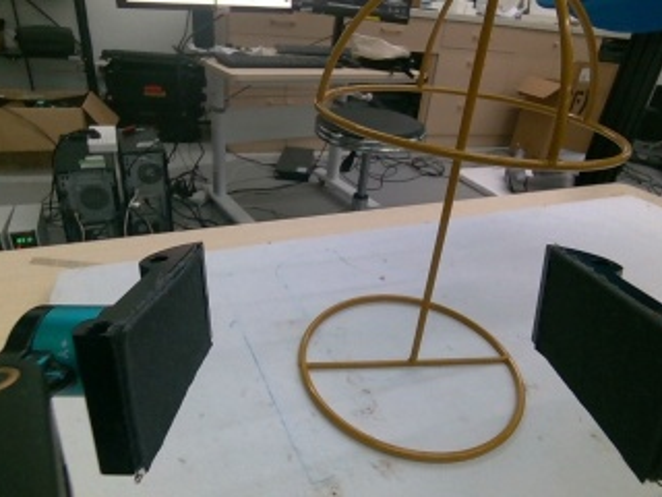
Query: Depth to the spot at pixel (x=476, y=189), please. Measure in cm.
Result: I'd say 250.2 cm.
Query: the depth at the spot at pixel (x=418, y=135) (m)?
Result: It's roughly 1.289 m from the lens.
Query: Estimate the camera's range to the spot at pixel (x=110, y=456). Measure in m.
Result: About 0.066 m from the camera.
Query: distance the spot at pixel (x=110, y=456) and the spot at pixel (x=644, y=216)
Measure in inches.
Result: I'd say 29.2 in.
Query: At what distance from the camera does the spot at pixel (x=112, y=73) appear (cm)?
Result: Depth: 252.3 cm.
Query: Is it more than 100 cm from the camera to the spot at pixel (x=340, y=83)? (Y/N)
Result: Y
